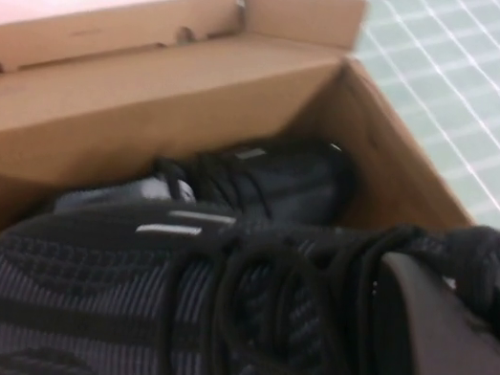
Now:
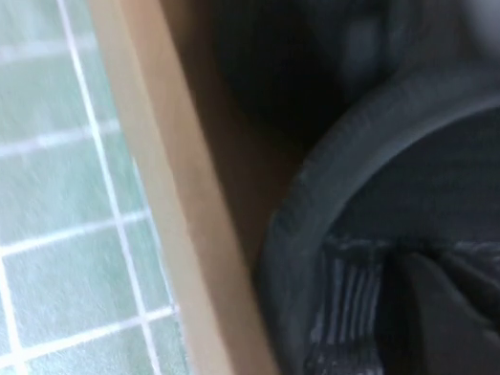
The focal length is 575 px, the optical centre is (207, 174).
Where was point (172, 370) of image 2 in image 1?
out of view
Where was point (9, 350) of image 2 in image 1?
out of view
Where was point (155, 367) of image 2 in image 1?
out of view
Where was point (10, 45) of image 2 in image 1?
out of view
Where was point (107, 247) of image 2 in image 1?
out of view
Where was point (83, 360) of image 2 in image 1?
out of view
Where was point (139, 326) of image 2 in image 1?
out of view
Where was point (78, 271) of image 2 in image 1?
out of view
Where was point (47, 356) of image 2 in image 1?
out of view
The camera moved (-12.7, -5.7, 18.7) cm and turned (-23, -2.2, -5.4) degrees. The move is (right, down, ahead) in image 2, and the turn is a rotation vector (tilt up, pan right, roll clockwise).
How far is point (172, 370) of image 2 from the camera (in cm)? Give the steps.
In image 1: out of view, so can't triangulate
Depth ~ 22.7 cm
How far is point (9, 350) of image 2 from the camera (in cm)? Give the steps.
In image 1: out of view, so can't triangulate
Depth ~ 22.1 cm
